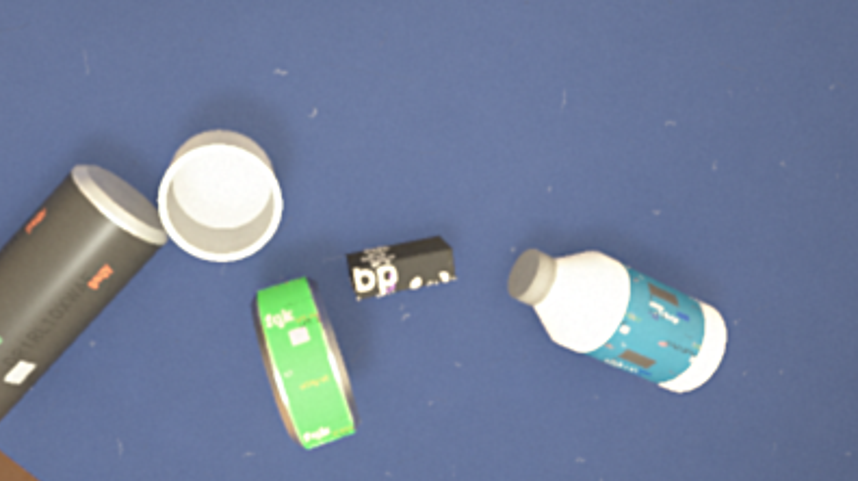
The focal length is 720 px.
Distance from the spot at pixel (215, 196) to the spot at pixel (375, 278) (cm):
9
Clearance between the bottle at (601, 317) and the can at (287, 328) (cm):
10
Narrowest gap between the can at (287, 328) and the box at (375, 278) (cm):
2
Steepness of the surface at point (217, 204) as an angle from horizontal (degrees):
0
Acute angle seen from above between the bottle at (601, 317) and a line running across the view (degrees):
28
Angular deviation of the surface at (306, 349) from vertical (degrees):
57
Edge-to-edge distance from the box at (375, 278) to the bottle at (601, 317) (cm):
3
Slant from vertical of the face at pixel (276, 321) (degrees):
32
